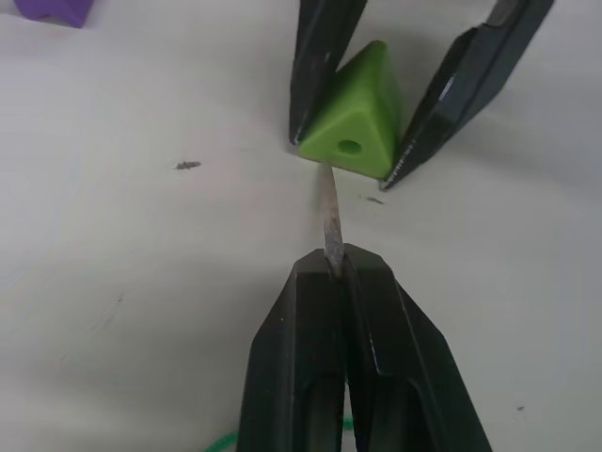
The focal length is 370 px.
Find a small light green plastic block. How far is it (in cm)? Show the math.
Position in the image: (354, 131)
Opposite edges: (342, 167), (380, 42)
Size in the image = √((380 - 342)² + (167 - 42)²) = 131 px
Actual size ≈ 4.0 cm
Depth = focal length · actual size / size in the image = 370 · 4.0 / 131 = 11.3 cm
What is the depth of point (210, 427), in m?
0.094
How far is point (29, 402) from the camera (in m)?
0.094
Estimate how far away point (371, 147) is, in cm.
11.2
